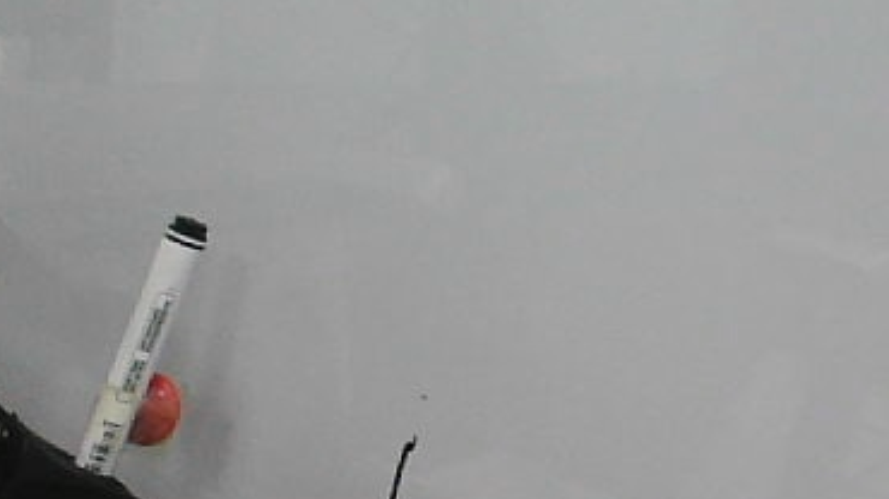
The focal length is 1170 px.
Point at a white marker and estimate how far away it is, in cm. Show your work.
Position in the image: (157, 305)
Opposite edges: (91, 468), (193, 220)
Size in pixels = sqrt((193 - 91)^2 + (468 - 220)^2) = 268 px
True size ≈ 10.1 cm
Depth = focal length * true size / size in pixels = 1170 * 10.1 / 268 = 44.1 cm
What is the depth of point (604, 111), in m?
0.36
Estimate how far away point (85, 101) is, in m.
0.52
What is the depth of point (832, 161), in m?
0.32
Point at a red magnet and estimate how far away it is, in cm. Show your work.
Position in the image: (157, 418)
Opposite edges: (146, 444), (173, 380)
Size in pixels = sqrt((173 - 146)^2 + (444 - 380)^2) = 69 px
True size ≈ 2.7 cm
Depth = focal length * true size / size in pixels = 1170 * 2.7 / 69 = 45.8 cm
